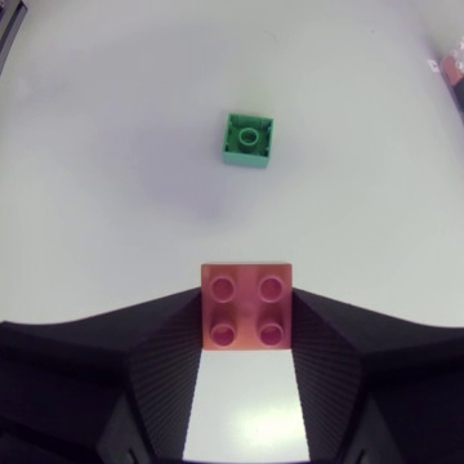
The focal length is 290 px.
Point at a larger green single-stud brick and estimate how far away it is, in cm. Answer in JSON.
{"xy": [246, 143], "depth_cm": 20.5}
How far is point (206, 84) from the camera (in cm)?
22.5
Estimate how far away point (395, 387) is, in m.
0.039
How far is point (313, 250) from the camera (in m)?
0.204
